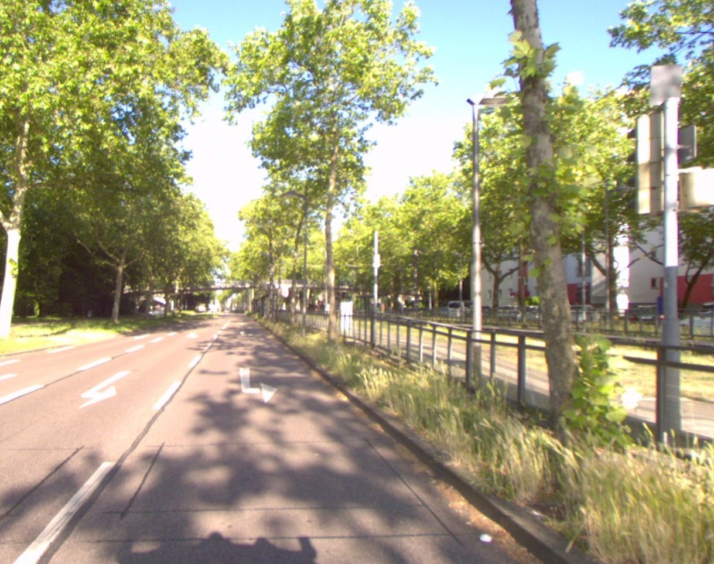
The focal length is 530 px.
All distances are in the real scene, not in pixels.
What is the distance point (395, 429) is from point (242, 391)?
14.6 ft

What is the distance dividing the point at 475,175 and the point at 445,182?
35.7 metres

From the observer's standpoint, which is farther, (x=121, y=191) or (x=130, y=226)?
(x=130, y=226)

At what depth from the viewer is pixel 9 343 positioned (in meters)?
18.7

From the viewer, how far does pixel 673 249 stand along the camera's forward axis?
21.3 feet

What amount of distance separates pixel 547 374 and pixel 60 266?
148ft

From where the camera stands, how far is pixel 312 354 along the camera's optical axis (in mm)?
14529

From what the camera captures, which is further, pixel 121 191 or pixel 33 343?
pixel 121 191

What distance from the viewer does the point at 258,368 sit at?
13.9 m

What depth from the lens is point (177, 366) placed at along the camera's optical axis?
47.7 feet

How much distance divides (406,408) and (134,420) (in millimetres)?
4041

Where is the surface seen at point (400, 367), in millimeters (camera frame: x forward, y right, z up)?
(11127, 682, -1725)

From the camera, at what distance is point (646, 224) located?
677 cm

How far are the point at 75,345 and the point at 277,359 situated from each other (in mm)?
11776

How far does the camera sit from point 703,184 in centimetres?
646

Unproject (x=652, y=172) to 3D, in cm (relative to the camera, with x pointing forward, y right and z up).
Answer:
(674, 295, 114)

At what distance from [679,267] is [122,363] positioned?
1386 cm

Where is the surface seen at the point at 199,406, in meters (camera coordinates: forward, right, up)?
(8.64, -2.76, -2.12)

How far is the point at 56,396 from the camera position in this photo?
368 inches

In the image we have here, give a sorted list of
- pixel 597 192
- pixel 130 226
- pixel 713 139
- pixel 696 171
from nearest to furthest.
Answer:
1. pixel 597 192
2. pixel 696 171
3. pixel 713 139
4. pixel 130 226

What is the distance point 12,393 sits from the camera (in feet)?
31.2

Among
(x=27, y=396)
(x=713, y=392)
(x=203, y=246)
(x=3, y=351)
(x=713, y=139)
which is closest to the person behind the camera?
(x=713, y=392)

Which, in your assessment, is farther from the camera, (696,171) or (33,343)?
(33,343)
